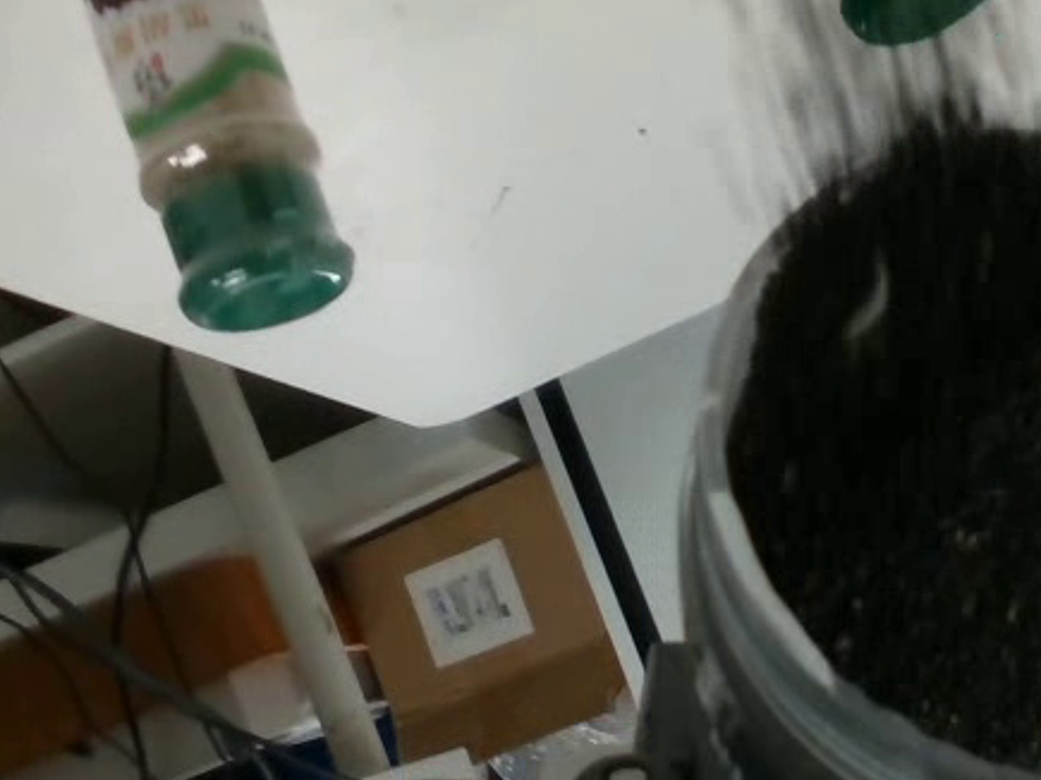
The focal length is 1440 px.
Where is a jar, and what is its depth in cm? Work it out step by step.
Position in the image: (223, 142)
Opposite edges: (136, 153), (296, 102)
Apparent size = sqrt((296 - 136)**2 + (153 - 102)**2) = 168 px
Real size ~ 3.5 cm
Distance from the camera = focal length * real size / apparent size = 1440 * 3.5 / 168 = 30.0 cm
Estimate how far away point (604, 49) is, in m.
0.481
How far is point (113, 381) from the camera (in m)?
1.279
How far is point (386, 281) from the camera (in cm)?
59.8
